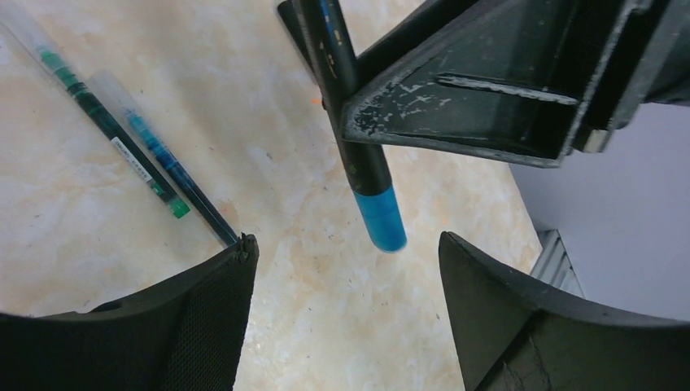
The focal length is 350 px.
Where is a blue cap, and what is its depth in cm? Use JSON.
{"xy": [379, 209], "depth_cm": 13.9}
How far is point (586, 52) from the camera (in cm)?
11.2
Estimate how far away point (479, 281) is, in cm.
10.0
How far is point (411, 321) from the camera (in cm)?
33.6
